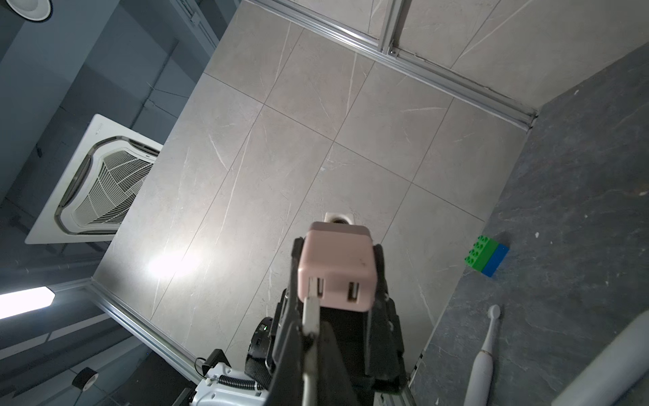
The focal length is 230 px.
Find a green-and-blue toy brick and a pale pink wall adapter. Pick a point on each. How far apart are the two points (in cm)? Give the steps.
Green-and-blue toy brick: at (486, 258), depth ≈ 44.0 cm
Pale pink wall adapter: at (335, 273), depth ≈ 11.2 cm
Difference across the image ≈ 33.5 cm
Depth difference = 44.0 - 11.2 = 32.8 cm
Total distance = sqrt(difference across the image^2 + depth difference^2) = sqrt(33.5^2 + 32.8^2) = 46.9 cm
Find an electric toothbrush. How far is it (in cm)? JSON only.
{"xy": [480, 368], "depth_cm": 34.6}
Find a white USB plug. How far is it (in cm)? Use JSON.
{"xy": [311, 310], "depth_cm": 8.7}
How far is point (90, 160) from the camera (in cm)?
150.2
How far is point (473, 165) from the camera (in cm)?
63.4
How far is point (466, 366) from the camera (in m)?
0.39
